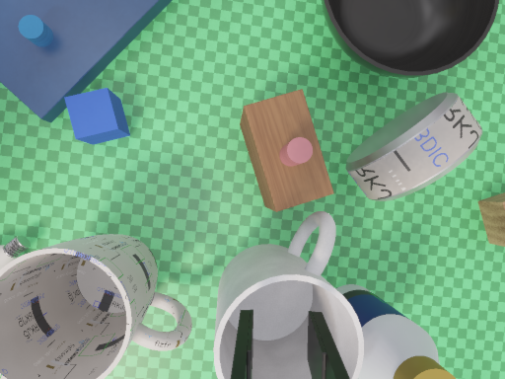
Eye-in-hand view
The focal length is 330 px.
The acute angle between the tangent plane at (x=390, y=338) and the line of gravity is 29°.
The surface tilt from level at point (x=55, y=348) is 88°.
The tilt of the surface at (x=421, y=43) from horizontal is 36°.
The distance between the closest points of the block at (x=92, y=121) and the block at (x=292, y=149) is 8.7 cm.
